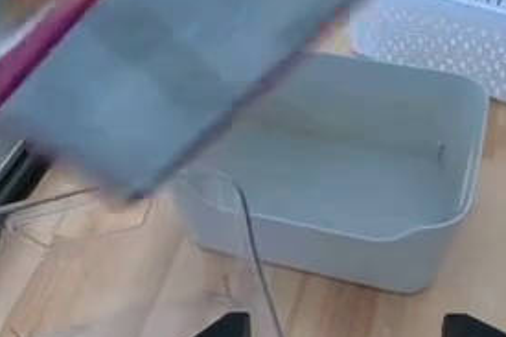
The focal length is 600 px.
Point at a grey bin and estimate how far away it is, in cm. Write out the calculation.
Location: (350, 153)
Edges: (316, 273), (361, 59)
Apparent size = √((361 - 316)² + (273 - 59)²) = 219 px
Real size ≈ 15.5 cm
Depth = focal length × real size / apparent size = 600 × 15.5 / 219 = 42.5 cm
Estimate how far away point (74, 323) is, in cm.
38.6
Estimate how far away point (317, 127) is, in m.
0.469
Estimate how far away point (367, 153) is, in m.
0.466
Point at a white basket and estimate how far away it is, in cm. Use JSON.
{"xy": [477, 11], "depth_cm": 44.9}
